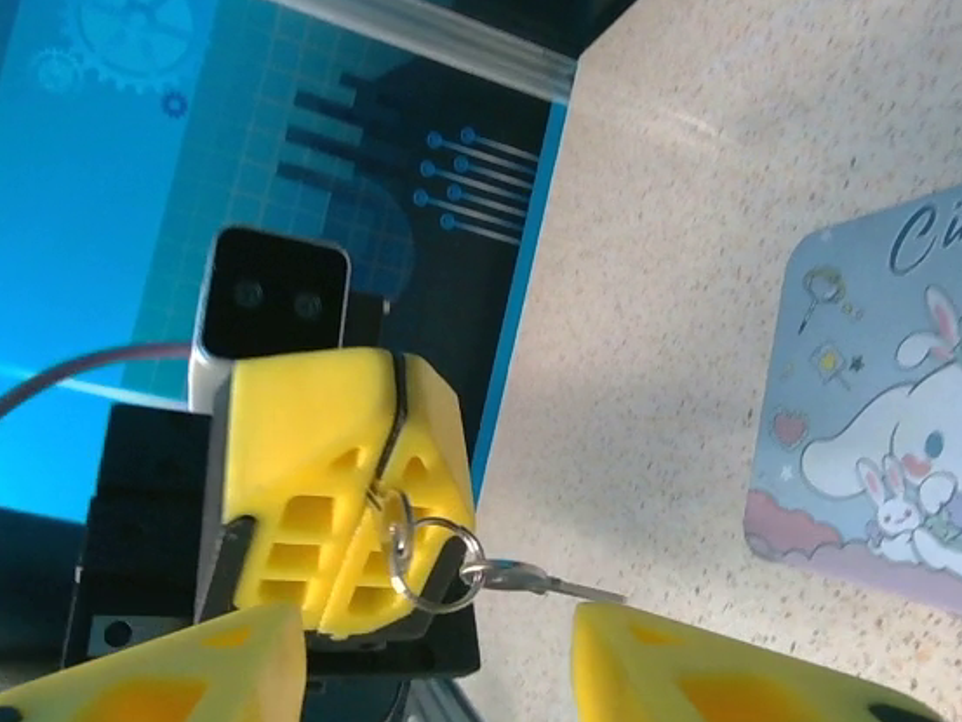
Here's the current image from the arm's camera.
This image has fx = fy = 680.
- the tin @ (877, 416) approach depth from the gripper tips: 12.4 cm
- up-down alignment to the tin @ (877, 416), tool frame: down: 3.5 cm
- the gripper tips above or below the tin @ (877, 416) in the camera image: below
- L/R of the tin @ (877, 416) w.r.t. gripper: right
